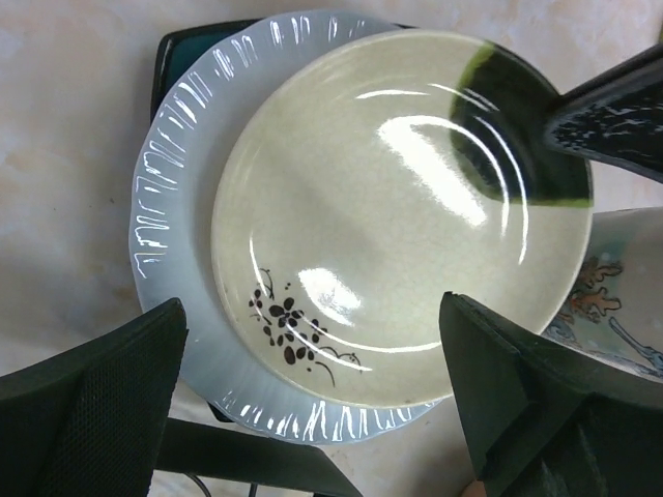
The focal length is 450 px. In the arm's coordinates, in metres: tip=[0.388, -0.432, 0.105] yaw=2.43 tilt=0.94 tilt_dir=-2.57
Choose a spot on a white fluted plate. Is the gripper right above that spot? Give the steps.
White fluted plate: pixel (182, 207)
Spot straight below the gripper: (287, 297)
Gap right in the picture ~ -0.041 m
Gap up in the picture ~ 0.034 m
Picture right, in the arm's axes = (cos(yaw), sin(yaw)) = (cos(2.43), sin(2.43)) = (-0.757, 0.653)
Picture up, in the arm's axes = (-sin(yaw), cos(yaw)) = (-0.653, -0.757)
Move = gap right * picture right + gap up * picture up = -0.041 * (-0.757, 0.653) + 0.034 * (-0.653, -0.757) = (0.009, -0.053) m
New position = tip + move = (0.388, -0.432) + (0.009, -0.053) = (0.397, -0.485) m
Distance to move = sqrt(0.009**2 + (-0.053)**2) = 0.054 m
Lined up (within 0.02 m)? 0.054 >= 0.02, so no
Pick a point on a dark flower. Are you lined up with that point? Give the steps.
Dark flower: pixel (289, 354)
Spot straight below the gripper: (287, 297)
Gap right in the picture ~ 0.000 m
Gap up in the picture ~ -0.022 m
Picture right, in the arm's axes = (cos(yaw), sin(yaw)) = (cos(2.43), sin(2.43)) = (-0.757, 0.653)
Picture up, in the arm's axes = (-sin(yaw), cos(yaw)) = (-0.653, -0.757)
Move = gap right * picture right + gap up * picture up = 0.000 * (-0.757, 0.653) + (-0.022) * (-0.653, -0.757) = (0.014, 0.017) m
New position = tip + move = (0.388, -0.432) + (0.014, 0.017) = (0.402, -0.415) m
Distance to move = sqrt(0.014**2 + 0.017**2) = 0.022 m
Lined up (within 0.02 m)? 0.022 >= 0.02, so no
